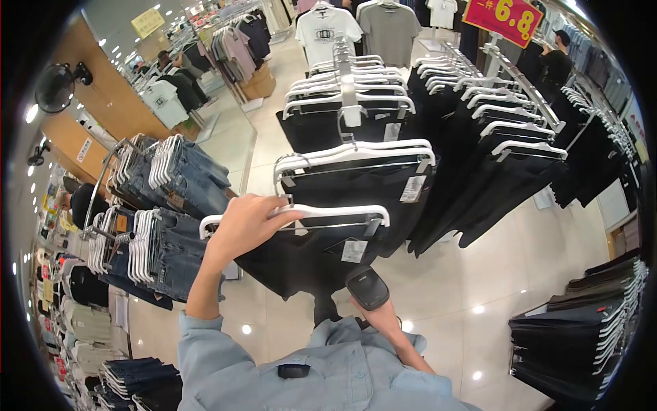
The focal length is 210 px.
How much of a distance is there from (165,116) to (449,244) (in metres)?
3.204

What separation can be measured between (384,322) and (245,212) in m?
0.331

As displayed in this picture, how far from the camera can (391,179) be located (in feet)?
1.551

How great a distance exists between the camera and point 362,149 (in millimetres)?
396

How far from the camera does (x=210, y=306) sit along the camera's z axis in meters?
0.302

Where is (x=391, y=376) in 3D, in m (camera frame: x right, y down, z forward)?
(0.093, 0.262, 0.258)

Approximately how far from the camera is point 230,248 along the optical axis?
10.59 inches

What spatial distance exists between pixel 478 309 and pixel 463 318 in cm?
14.6

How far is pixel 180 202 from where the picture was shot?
1.058 meters

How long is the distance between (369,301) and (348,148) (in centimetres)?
29.9

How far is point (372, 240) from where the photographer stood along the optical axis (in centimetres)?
44.2

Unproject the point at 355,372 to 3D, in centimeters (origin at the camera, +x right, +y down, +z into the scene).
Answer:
(3.6, 25.7, 27.0)

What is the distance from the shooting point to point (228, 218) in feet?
0.937

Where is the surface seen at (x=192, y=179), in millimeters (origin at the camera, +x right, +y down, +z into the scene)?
(-833, -200, 1036)

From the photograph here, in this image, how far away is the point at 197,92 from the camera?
6.183ft

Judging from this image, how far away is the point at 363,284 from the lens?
406 mm
